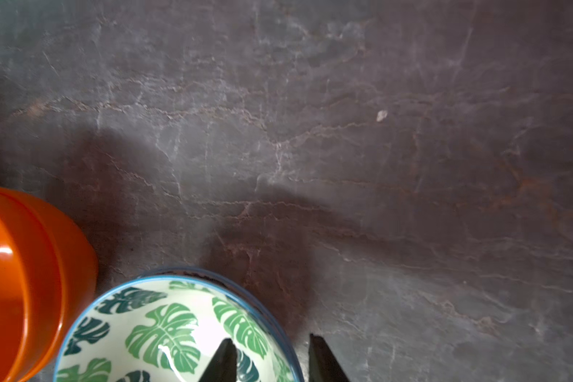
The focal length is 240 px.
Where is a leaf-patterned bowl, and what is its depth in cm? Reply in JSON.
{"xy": [143, 340], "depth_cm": 14.9}
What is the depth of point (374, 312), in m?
0.163
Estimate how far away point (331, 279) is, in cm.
16.7
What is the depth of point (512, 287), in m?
0.151
